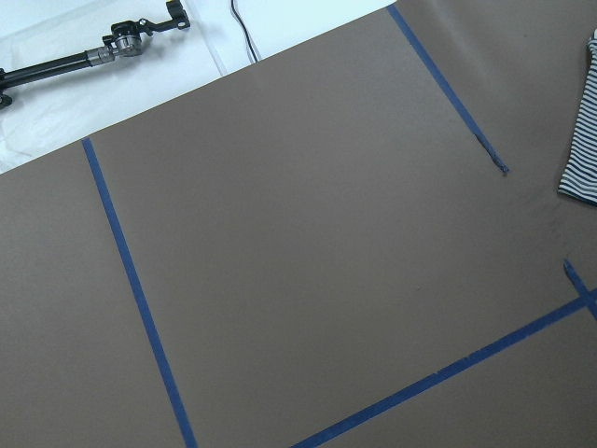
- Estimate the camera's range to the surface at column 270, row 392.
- about 416 millimeters
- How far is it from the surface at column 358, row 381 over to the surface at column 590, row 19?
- about 505 millimeters
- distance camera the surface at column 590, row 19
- about 518 millimeters
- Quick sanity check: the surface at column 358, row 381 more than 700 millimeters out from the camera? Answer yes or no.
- no
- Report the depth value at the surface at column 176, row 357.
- about 430 millimeters
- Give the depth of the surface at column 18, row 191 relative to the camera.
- about 492 millimeters
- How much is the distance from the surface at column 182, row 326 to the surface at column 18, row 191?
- about 251 millimeters
